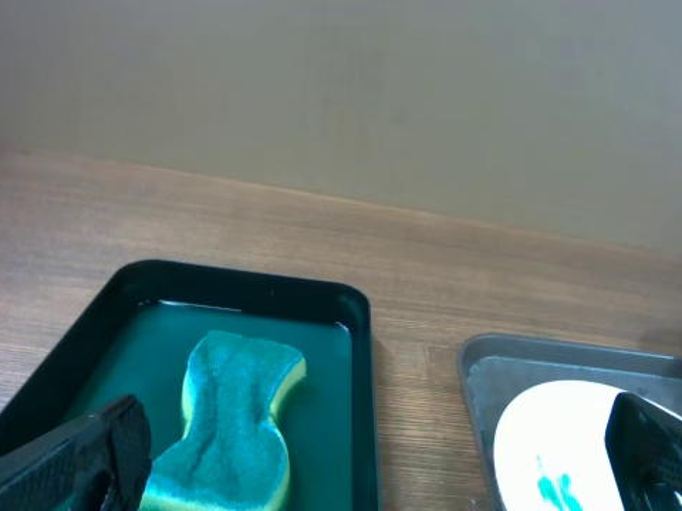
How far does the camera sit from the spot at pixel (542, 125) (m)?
0.547
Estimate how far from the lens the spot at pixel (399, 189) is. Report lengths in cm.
60.5
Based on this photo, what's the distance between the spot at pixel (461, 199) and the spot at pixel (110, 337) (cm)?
44.2
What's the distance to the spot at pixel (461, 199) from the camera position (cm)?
60.6
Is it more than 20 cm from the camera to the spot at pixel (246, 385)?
Yes.
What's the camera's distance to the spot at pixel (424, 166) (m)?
0.586
